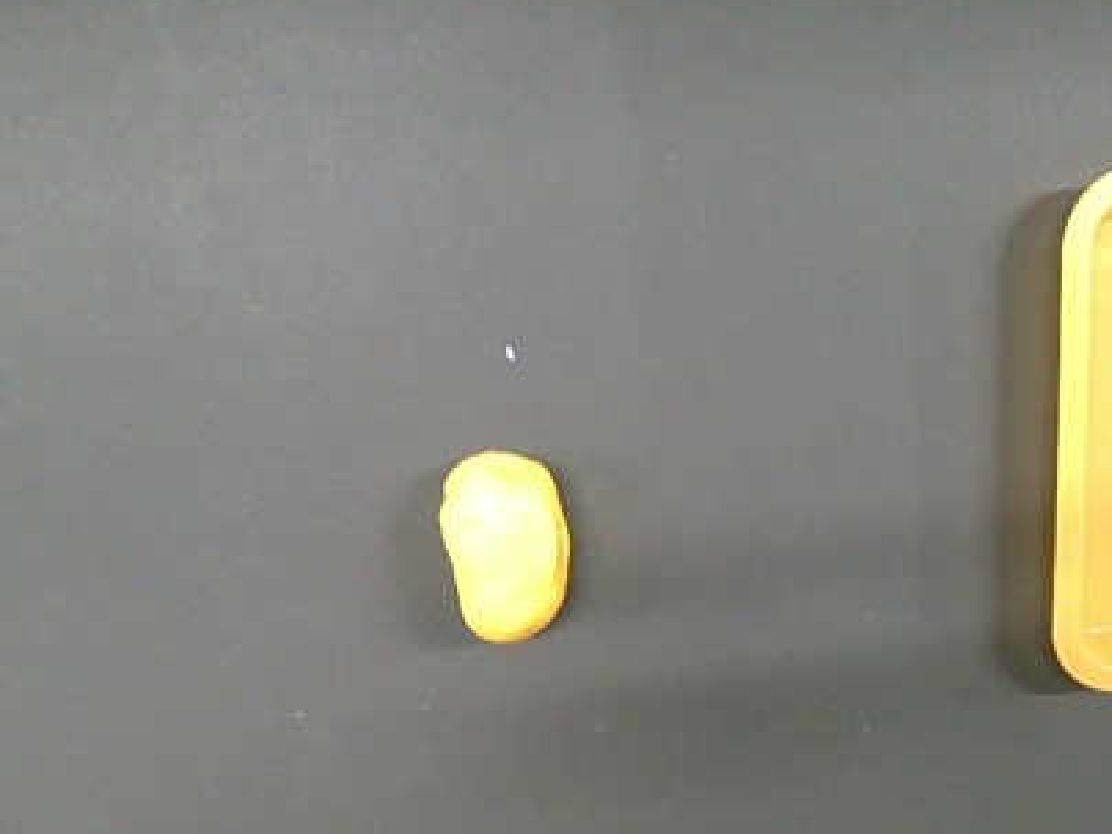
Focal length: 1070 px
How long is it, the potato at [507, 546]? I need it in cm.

9.2 cm

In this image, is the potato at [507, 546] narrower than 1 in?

Nope

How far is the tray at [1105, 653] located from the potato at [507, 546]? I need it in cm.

33.8 cm

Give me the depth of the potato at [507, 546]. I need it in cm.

50.2 cm

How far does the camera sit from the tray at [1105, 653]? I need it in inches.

22.8 in

